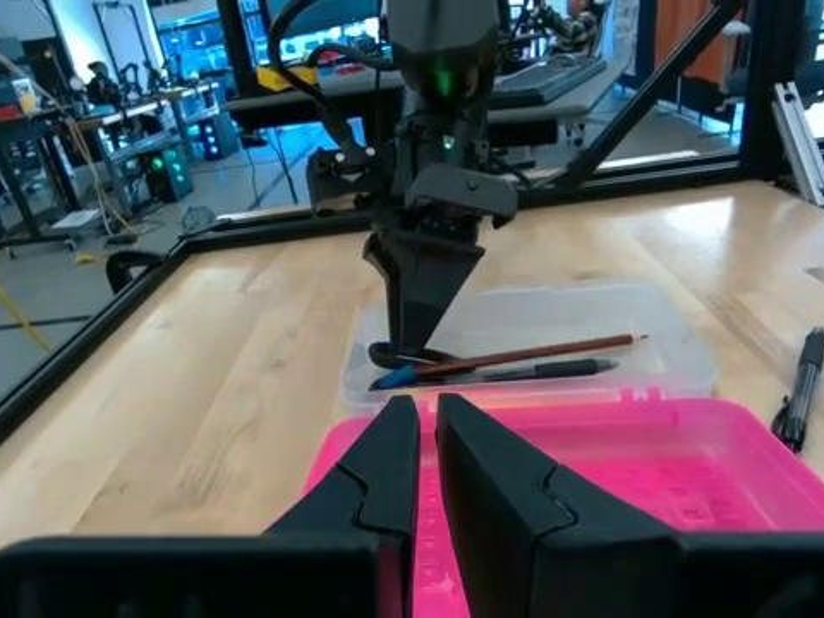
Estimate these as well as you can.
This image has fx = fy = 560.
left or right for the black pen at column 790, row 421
Right.

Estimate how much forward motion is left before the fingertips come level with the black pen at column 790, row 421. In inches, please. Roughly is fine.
Around 7 in.

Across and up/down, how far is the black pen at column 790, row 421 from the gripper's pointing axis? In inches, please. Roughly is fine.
Right: 9 in; down: 4 in.

